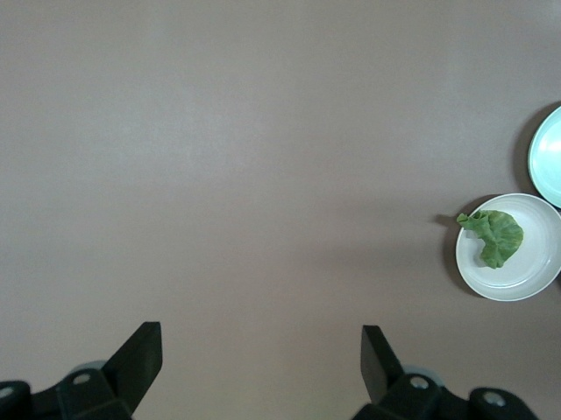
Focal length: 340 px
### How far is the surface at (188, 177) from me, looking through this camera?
~61.8 centimetres

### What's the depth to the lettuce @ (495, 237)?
~60.1 centimetres

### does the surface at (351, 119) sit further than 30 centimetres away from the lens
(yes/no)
yes

